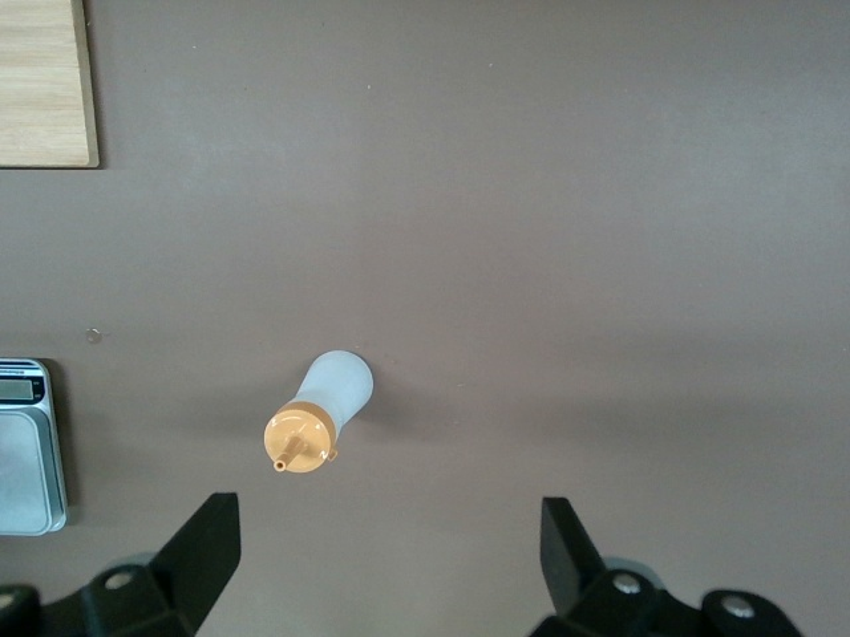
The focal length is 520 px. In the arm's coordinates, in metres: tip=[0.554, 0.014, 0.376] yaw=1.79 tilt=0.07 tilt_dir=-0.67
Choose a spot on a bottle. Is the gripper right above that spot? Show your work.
Bottle: pixel (302, 434)
Where the gripper would land: (434, 320)
Offset right in the image: about -0.096 m
Offset up in the image: about -0.064 m
Image right, in the arm's axes = (cos(yaw), sin(yaw)) = (cos(1.79), sin(1.79)) = (-0.217, 0.976)
Image up, in the arm's axes = (-sin(yaw), cos(yaw)) = (-0.976, -0.217)
Move = offset right * image right + offset up * image up = -0.096 * (-0.217, 0.976) + (-0.064) * (-0.976, -0.217) = (0.083, -0.080) m
New position = tip + move = (0.554, 0.014) + (0.083, -0.080) = (0.637, -0.066) m
Distance to move = sqrt(0.083^2 + (-0.080)^2) = 0.115 m
Lined up (within 0.02 m)? 0.115 >= 0.02, so no
